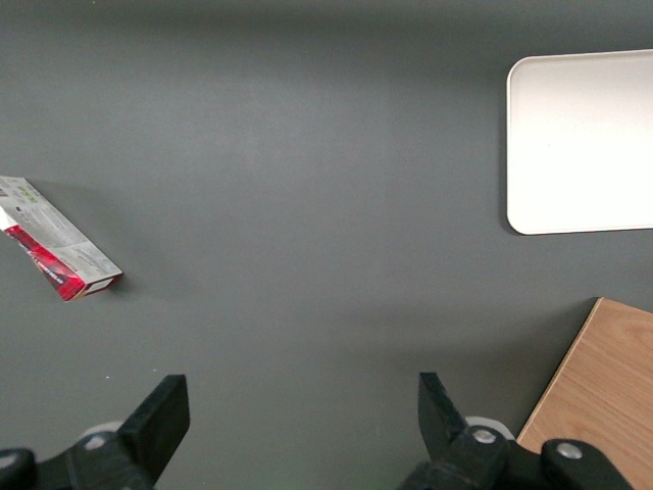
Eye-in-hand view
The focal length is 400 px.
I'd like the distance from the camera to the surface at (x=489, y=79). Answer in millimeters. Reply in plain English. Roughly 596 millimetres from the viewpoint.
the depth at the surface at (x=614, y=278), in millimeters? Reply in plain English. Somewhere near 635 millimetres.
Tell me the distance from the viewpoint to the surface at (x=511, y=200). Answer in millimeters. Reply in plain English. That's 618 millimetres.
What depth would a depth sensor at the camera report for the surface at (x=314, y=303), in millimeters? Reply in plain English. Its depth is about 648 millimetres.
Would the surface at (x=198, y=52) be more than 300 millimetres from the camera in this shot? yes
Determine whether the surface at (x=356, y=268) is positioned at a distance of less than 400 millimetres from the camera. no
